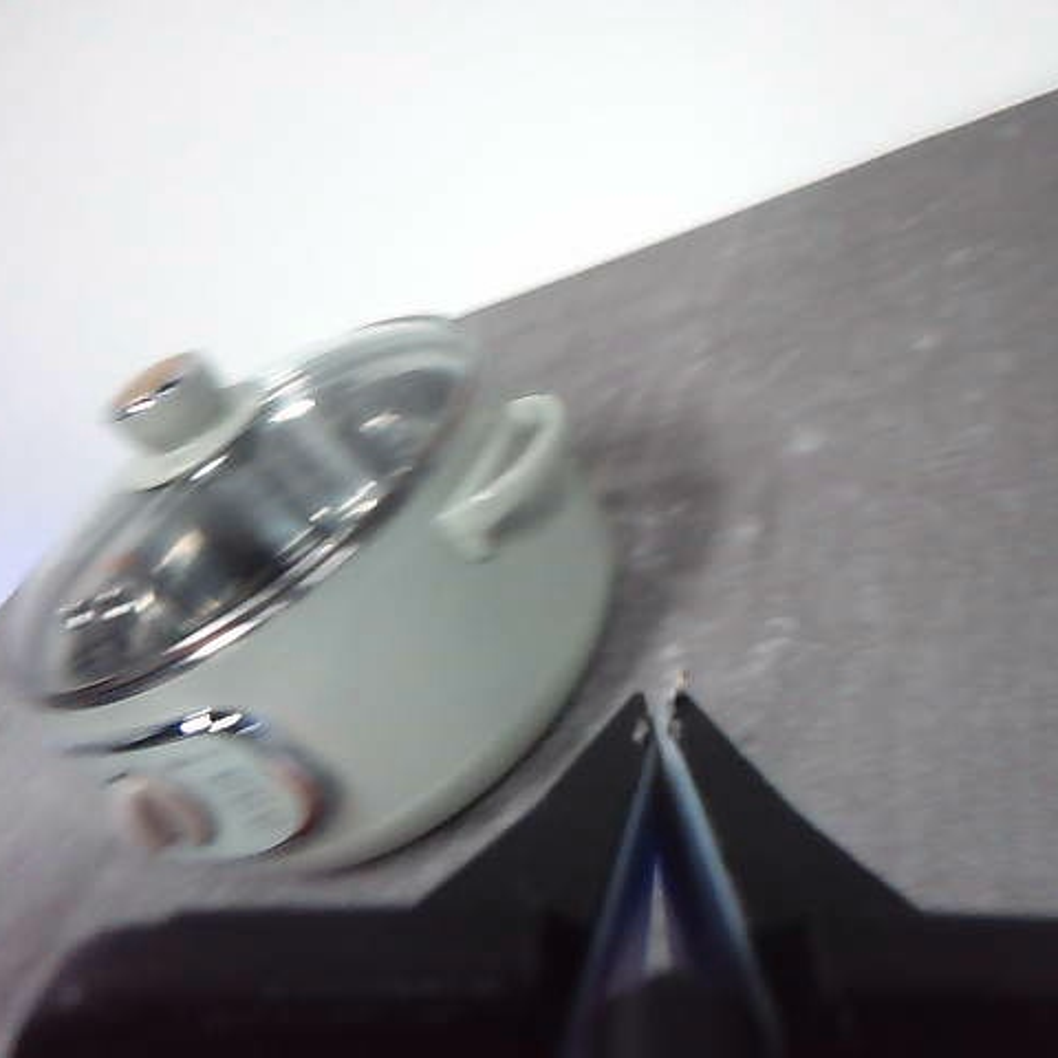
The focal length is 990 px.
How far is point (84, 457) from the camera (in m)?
1.164
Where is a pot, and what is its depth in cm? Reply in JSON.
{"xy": [325, 607], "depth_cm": 34.1}
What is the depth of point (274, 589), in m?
0.335
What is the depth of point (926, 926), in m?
0.058
